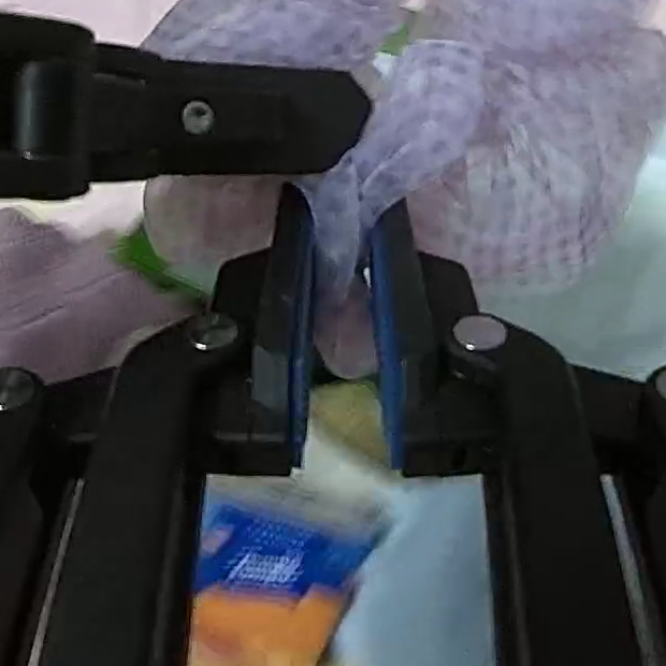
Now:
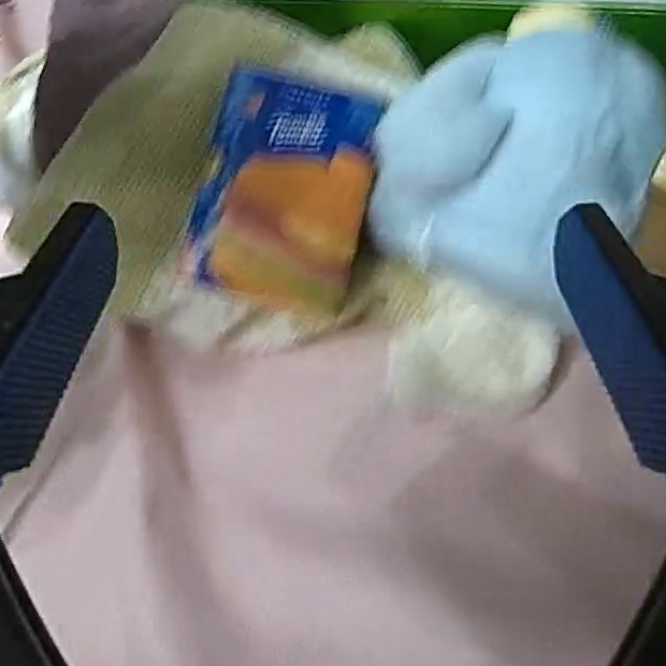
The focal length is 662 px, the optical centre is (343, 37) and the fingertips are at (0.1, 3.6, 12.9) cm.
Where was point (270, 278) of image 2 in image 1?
out of view
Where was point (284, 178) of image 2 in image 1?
[243, 614]
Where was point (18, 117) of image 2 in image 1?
out of view
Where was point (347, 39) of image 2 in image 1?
[331, 398]
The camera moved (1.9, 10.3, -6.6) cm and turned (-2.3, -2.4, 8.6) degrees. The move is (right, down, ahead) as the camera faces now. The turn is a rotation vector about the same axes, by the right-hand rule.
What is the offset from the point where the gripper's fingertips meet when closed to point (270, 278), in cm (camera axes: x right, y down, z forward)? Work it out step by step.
Same point in image 1: out of view, so can't triangulate
Depth by eye ≈ 18.4 cm
Right of the camera ≈ -2.1 cm
Down from the camera ≈ 7.1 cm
Offset = (right, down, depth) - fingertips = (-2.1, 7.1, 18.4) - (0.1, 3.6, 12.9) = (-2.2, 3.5, 5.5) cm
Between the fingers? no
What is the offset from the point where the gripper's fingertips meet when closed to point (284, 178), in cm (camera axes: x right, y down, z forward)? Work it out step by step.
Same point in image 1: (243, 614)
Lens distortion: too large to triangulate
Depth by eye ≈ 19.3 cm
Right of the camera = (x - centre x) * depth / focal length = (284 - 343) * 19.3 / 662 = -1.7 cm
Down from the camera = (y - centre y) * depth / focal length = (178 - 37) * 19.3 / 662 = 4.1 cm
Offset = (right, down, depth) - fingertips = (-1.7, 4.1, 19.3) - (0.1, 3.6, 12.9) = (-1.8, 0.5, 6.4) cm
Between the fingers? no
